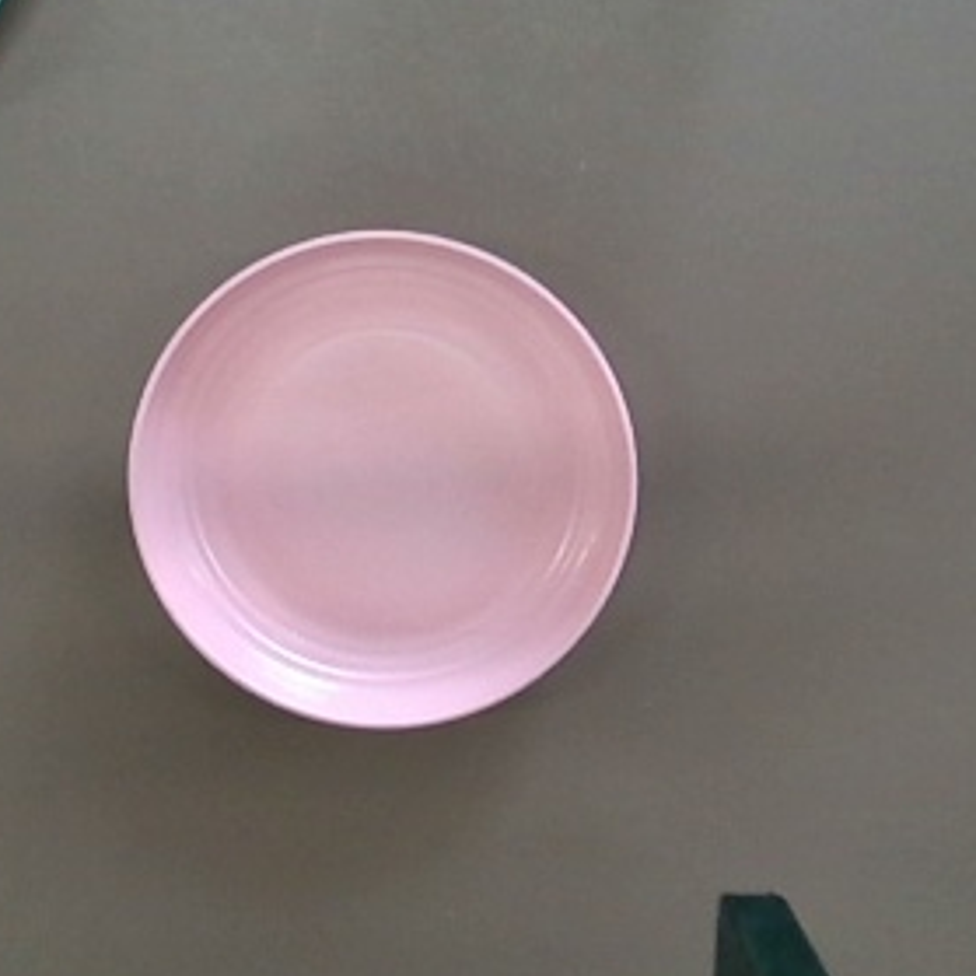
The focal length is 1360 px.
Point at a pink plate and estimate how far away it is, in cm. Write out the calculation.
Position in the image: (383, 477)
Opposite edges: (127, 481), (634, 481)
Span in the image = 634 - 127 = 507 px
Physical span ≈ 19.6 cm
Distance = focal length · physical span / span in the image = 1360 · 19.6 / 507 = 52.6 cm
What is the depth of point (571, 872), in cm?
57.9
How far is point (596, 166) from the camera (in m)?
0.533
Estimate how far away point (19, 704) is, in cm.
57.0
